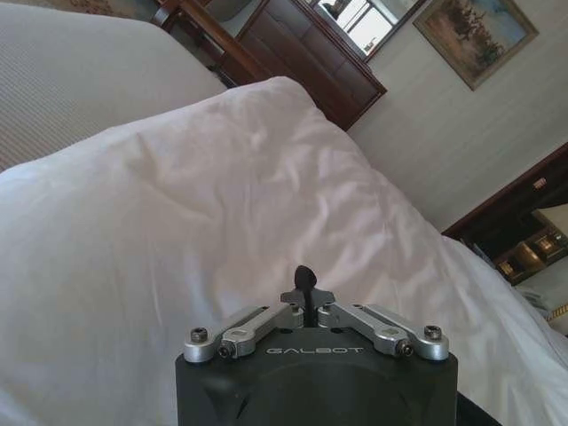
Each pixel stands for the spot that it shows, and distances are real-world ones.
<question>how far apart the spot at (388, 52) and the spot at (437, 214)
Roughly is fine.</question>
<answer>1.6 metres.</answer>
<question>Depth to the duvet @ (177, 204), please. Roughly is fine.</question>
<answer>0.3 metres.</answer>
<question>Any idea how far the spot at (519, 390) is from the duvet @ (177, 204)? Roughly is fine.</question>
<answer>0.9 metres.</answer>
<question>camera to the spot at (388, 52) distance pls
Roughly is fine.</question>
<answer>3.0 metres.</answer>
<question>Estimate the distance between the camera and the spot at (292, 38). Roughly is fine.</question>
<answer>2.6 metres.</answer>
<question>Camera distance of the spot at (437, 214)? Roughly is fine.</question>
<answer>3.6 metres.</answer>
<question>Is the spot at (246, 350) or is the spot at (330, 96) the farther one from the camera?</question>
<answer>The spot at (330, 96).</answer>
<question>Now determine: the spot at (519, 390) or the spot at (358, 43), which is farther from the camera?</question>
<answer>The spot at (358, 43).</answer>
